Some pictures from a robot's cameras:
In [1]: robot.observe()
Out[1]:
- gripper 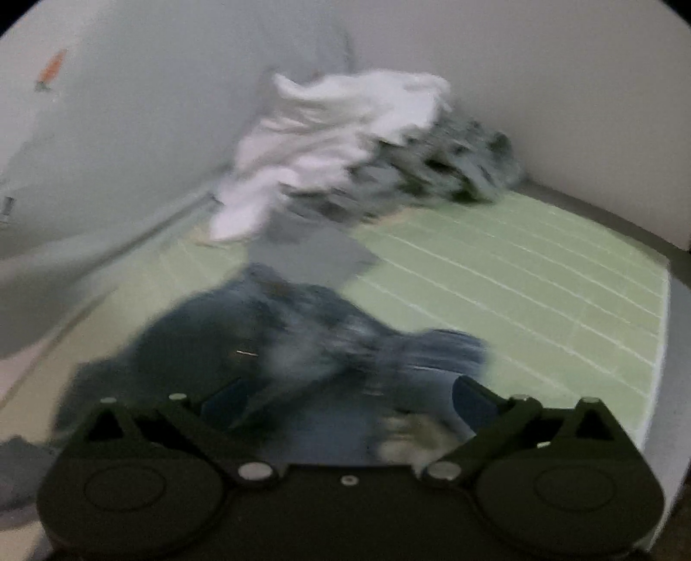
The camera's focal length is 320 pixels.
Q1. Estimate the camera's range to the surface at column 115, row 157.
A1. about 321mm

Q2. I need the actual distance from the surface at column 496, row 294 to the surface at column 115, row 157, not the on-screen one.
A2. about 497mm

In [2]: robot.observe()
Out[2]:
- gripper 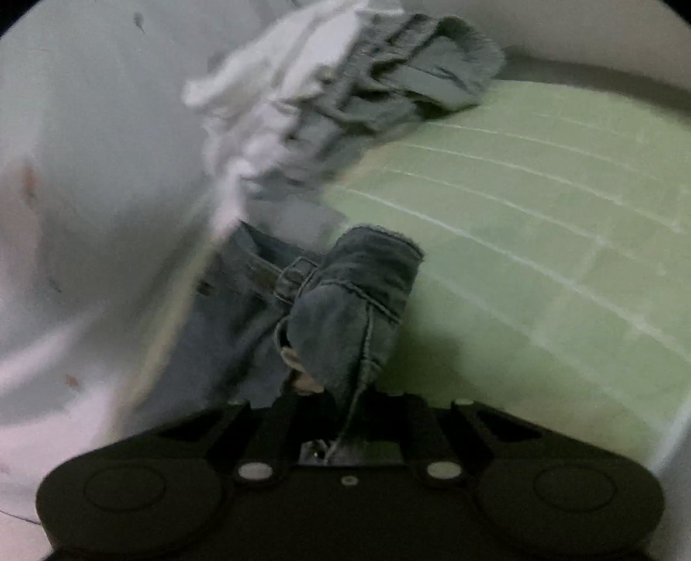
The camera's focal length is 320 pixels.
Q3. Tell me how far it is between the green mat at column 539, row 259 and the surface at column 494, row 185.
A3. about 76mm

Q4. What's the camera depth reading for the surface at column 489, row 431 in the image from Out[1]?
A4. about 70mm

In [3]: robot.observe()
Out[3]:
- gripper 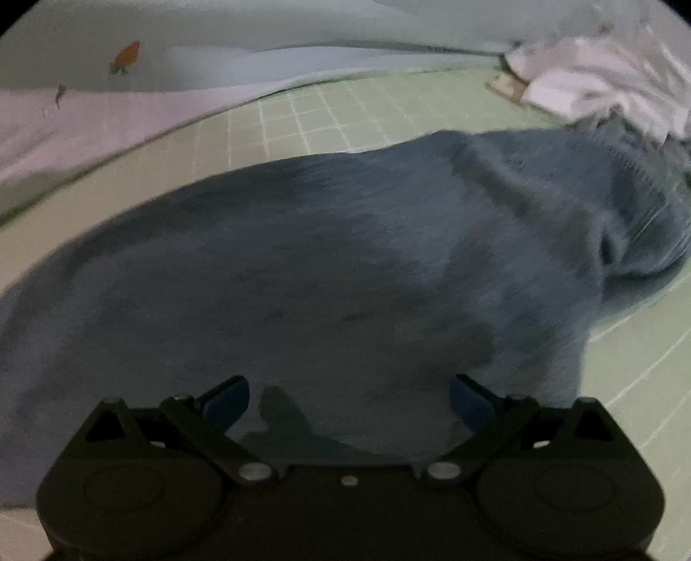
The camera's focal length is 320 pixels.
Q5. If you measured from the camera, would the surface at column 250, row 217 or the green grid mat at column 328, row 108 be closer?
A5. the surface at column 250, row 217

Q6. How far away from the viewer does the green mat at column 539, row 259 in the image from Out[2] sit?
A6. about 168mm

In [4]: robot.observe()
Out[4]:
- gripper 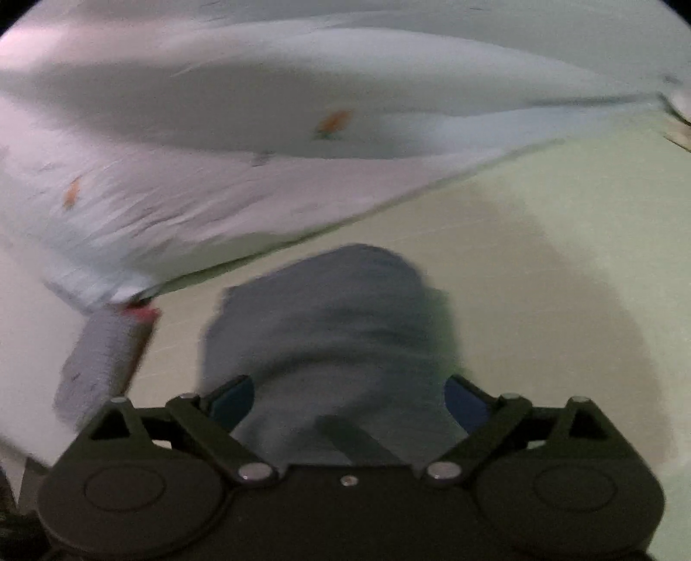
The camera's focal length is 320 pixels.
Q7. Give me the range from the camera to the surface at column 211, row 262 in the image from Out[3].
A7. about 209mm

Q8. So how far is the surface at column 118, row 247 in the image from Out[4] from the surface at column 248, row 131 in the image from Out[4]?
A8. about 319mm

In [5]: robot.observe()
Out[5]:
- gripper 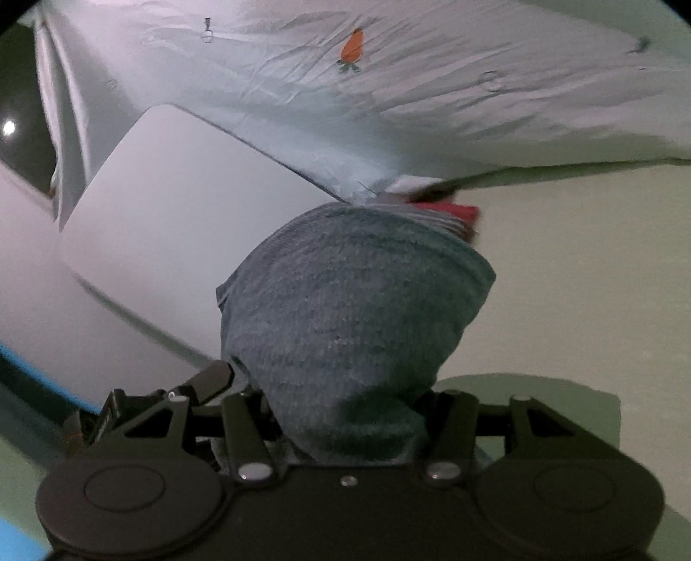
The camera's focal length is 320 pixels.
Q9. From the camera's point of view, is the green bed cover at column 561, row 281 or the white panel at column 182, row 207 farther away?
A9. the white panel

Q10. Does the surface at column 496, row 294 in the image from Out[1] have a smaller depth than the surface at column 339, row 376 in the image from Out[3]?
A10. nope

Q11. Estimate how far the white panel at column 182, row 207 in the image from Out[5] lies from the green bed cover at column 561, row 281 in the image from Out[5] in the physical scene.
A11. about 604mm

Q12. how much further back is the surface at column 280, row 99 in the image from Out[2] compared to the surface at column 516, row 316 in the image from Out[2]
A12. about 107mm

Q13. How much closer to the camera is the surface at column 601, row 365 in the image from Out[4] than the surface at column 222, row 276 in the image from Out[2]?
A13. 169mm

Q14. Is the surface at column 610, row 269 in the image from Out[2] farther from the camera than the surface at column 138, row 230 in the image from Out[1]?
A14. nope

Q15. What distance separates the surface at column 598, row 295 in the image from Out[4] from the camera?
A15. about 213mm

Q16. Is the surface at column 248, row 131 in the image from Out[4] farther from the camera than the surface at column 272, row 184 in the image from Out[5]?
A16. nope

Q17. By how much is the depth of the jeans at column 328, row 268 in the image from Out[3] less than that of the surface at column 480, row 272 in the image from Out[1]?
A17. 90mm

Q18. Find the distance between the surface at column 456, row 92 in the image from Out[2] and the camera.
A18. about 259mm

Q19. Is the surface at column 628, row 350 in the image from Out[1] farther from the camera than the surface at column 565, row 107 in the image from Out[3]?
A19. nope

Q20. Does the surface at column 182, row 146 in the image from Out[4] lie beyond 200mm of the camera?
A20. yep

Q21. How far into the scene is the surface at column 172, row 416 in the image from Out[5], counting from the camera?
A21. about 74mm

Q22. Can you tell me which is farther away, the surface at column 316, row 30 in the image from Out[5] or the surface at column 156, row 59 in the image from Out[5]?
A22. the surface at column 156, row 59 in the image from Out[5]

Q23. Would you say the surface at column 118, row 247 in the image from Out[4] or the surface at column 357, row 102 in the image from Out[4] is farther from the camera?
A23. the surface at column 118, row 247 in the image from Out[4]

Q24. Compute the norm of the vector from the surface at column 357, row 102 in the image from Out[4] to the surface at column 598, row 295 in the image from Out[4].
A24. about 322mm

